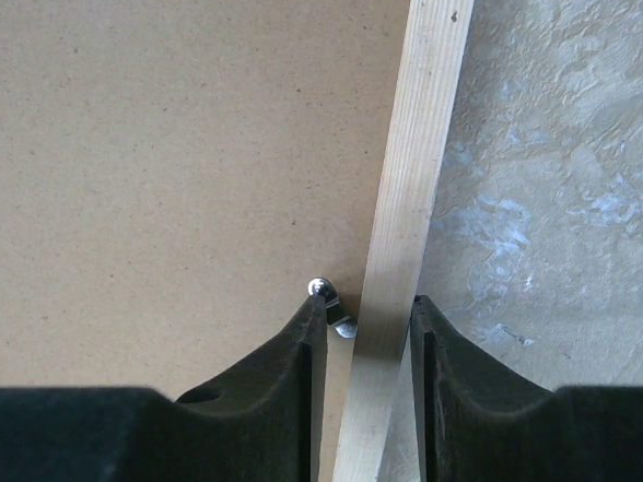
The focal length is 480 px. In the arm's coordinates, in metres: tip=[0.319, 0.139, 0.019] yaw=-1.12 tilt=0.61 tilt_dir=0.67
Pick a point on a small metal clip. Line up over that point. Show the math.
Small metal clip: pixel (341, 321)
Spot straight below the gripper: (370, 304)
Error right in the picture ~ -0.010 m
Error up in the picture ~ -0.009 m
Picture right, in the arm's axes = (cos(yaw), sin(yaw)) = (cos(-1.12), sin(-1.12)) = (0.436, -0.900)
Picture up, in the arm's axes = (-sin(yaw), cos(yaw)) = (0.900, 0.436)
Move = error right * picture right + error up * picture up = -0.010 * (0.436, -0.900) + (-0.009) * (0.900, 0.436) = (-0.012, 0.005) m
New position = tip + move = (0.319, 0.139) + (-0.012, 0.005) = (0.307, 0.144) m
Length of the move = sqrt((-0.012)**2 + 0.005**2) = 0.013 m
Lined up before moving (within 0.02 m)? 0.013 < 0.02, so yes
